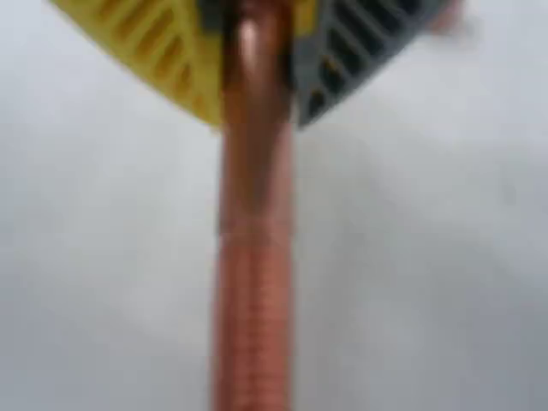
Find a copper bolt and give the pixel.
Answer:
(253, 258)

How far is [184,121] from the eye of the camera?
0.455 ft
